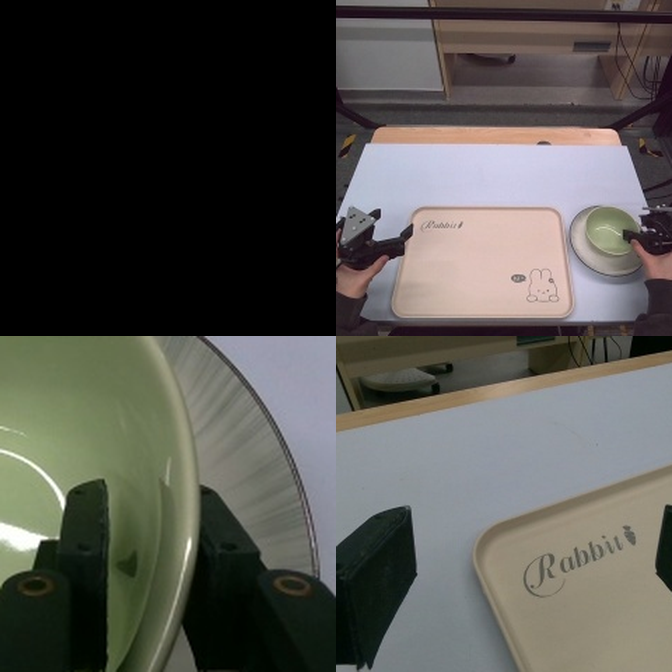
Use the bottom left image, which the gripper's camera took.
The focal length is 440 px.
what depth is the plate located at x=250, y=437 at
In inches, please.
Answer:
4.9in.
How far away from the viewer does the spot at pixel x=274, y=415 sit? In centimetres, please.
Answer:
14.9cm.
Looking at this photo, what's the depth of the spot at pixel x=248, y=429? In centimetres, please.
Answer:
12.4cm.
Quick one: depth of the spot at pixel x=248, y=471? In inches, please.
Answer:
4.9in.
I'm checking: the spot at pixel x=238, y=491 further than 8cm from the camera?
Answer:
Yes.
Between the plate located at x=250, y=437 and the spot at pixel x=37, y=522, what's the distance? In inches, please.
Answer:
2.4in.
